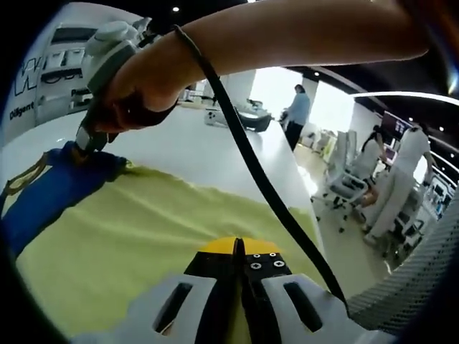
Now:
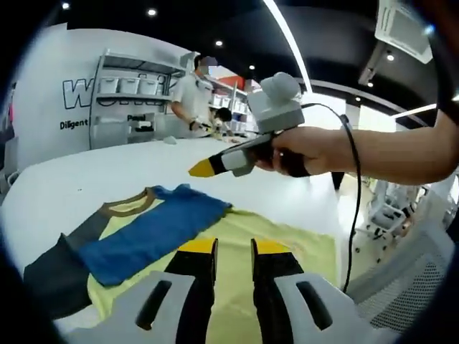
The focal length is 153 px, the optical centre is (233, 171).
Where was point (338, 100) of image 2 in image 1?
[296, 74]
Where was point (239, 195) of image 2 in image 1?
[150, 150]
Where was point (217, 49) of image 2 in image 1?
[173, 14]
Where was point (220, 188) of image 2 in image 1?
[129, 143]
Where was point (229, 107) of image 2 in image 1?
hidden
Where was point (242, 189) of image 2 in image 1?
[158, 143]
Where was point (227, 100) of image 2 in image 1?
hidden
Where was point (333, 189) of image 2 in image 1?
[289, 148]
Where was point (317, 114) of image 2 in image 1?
[270, 84]
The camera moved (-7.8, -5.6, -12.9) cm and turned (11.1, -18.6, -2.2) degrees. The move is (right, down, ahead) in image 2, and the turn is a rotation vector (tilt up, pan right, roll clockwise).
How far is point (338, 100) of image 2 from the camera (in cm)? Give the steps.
Match in image 1: (296, 74)
Lens distortion: too large to triangulate
Depth: about 415.1 cm
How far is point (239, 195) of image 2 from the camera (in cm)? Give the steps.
Match in image 1: (150, 150)
Lens distortion: too large to triangulate
Depth: about 41.2 cm
